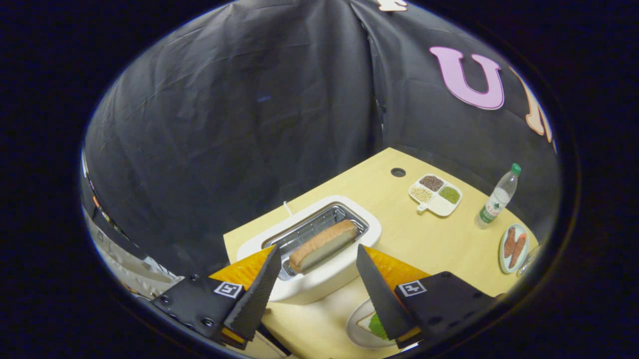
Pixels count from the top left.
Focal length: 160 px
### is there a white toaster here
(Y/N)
Y

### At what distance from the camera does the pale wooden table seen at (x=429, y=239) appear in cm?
31.6cm

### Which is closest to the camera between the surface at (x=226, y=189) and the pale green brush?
no pale green brush visible

